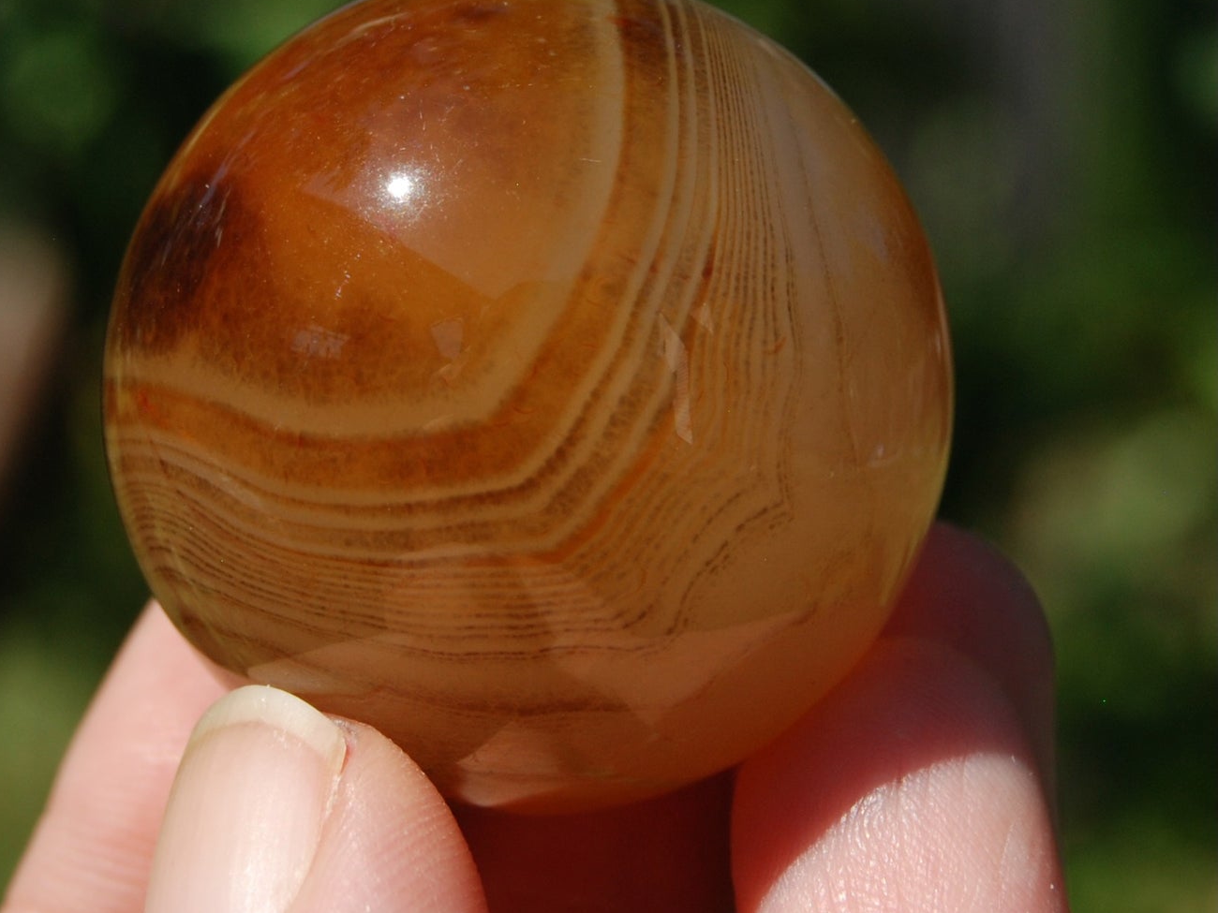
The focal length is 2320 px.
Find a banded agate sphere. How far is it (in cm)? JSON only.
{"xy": [528, 385], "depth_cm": 10.4}
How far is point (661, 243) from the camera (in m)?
0.106
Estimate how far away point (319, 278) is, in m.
0.106
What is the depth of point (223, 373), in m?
0.108
